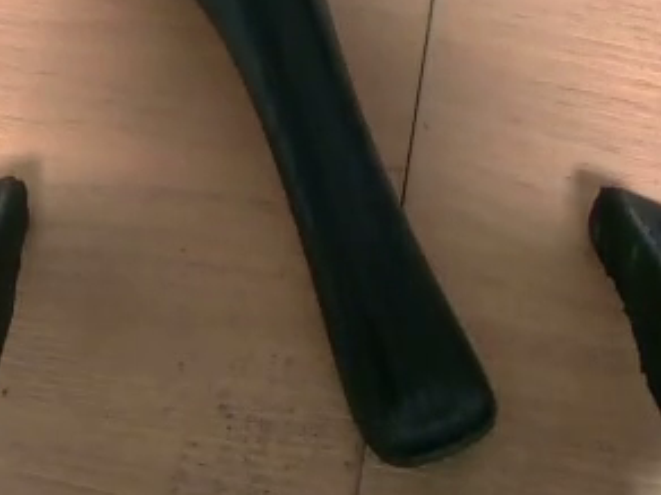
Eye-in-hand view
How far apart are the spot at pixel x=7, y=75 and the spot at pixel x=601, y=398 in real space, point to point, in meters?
It's about 0.133m.
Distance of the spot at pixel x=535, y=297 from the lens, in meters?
Its depth is about 0.149m.
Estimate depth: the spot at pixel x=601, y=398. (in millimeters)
147mm, roughly.
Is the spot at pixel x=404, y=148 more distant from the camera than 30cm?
No.
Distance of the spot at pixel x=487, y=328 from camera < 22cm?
Yes.
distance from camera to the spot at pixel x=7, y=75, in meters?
That's 0.144m.
